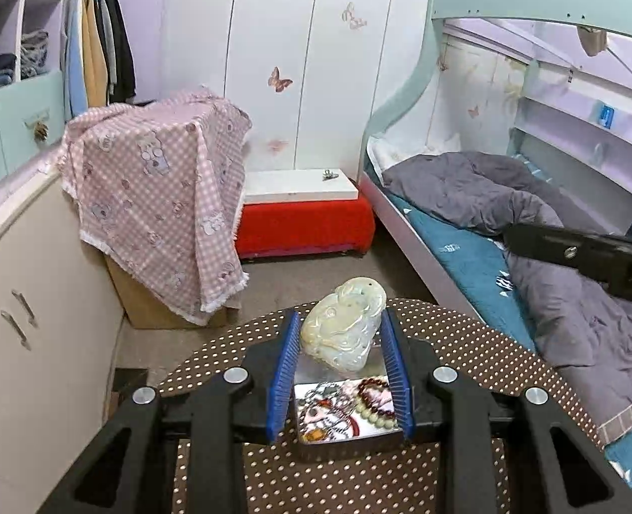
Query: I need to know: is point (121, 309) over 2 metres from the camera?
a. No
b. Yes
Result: a
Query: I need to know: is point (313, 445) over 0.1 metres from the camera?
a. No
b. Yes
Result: b
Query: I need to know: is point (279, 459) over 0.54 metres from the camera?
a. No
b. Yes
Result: a
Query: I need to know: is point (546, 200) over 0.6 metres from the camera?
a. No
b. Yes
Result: b
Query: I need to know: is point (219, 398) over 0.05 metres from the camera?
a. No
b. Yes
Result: b
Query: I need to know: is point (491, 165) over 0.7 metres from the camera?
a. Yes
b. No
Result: a
